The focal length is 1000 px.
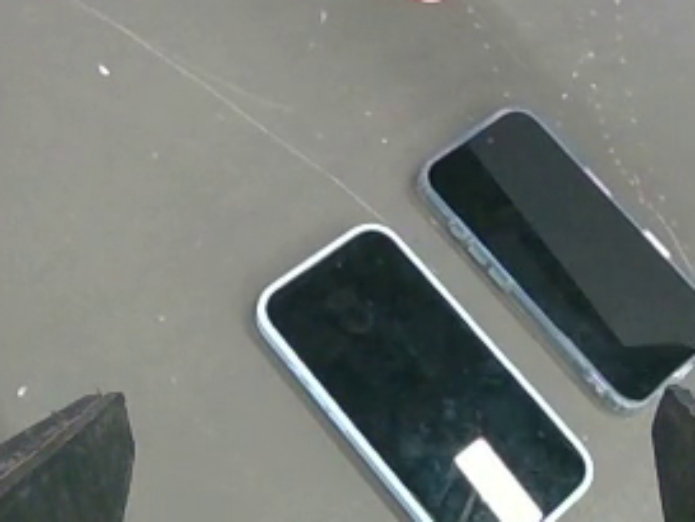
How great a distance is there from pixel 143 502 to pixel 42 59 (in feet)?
0.708

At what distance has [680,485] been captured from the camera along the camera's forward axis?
132 mm

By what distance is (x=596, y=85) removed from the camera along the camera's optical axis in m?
0.518

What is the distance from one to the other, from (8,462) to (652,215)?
1.386ft

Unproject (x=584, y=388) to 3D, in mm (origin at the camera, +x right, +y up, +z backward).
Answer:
(106, -57, -442)

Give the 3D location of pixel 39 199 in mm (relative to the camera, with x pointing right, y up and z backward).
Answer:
(-135, 27, -442)

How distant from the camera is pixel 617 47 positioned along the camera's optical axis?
0.532 meters

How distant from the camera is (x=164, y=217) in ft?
1.467

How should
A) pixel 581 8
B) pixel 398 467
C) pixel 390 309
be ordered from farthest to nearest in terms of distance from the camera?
pixel 581 8
pixel 390 309
pixel 398 467

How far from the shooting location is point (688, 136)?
513 millimetres

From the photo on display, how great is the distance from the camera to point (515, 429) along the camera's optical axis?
41.7 cm

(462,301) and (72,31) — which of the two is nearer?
(462,301)

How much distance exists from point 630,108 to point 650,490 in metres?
0.201

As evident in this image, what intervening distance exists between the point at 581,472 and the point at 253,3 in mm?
278

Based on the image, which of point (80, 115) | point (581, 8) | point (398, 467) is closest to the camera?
point (398, 467)

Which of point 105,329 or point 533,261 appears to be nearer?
point 105,329

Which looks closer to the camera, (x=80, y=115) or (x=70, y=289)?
(x=70, y=289)

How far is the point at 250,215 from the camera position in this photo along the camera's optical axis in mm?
454

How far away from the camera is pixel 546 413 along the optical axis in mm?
422

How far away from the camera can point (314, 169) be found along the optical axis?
0.470 meters

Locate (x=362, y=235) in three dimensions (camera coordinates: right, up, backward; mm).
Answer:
(7, 11, -446)

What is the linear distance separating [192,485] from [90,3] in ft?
0.794

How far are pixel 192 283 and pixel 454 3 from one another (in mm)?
212
